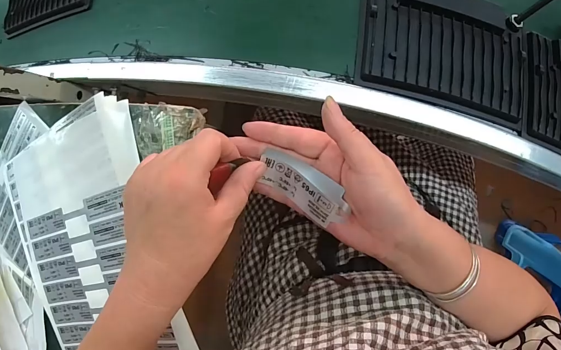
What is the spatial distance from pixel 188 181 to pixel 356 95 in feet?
0.611

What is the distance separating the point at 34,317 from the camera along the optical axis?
33.6 cm

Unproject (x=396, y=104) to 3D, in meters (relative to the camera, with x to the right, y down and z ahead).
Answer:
(0.110, -0.069, 0.307)

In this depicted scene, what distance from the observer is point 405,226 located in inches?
8.81

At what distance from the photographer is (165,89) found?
1.498 ft

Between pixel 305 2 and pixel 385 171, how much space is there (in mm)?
206

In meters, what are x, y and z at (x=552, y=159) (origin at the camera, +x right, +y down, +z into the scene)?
(0.299, -0.032, 0.283)

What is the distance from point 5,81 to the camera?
0.885 feet

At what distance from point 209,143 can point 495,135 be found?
27.4cm

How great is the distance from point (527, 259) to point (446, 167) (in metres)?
0.525

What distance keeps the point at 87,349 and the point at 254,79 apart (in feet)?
0.948

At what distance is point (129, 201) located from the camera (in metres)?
0.218

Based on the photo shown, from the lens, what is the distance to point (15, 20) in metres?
0.361

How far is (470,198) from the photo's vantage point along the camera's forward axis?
1.691 ft

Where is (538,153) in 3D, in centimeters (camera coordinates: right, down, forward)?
(27.3, -3.5, 28.2)

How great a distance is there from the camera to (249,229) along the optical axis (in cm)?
48.8

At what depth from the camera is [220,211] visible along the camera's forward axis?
0.221 m
